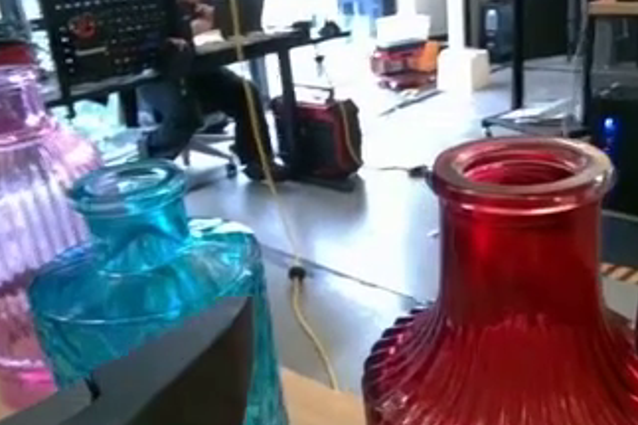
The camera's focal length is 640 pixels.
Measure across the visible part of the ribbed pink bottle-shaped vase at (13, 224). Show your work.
Actual size ≈ 12.7 cm
Edges: (1, 387), (25, 68)
Size in pixels = sqrt((25 - 1)^2 + (387 - 68)^2) = 320 px
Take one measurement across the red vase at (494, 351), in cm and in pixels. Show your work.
Actual size ≈ 4.5 cm
Edges: (372, 351), (633, 351)
Size in pixels = 633 - 372 = 261 px
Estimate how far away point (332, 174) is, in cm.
324.5
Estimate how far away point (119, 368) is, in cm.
7.6
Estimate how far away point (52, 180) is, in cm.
23.2
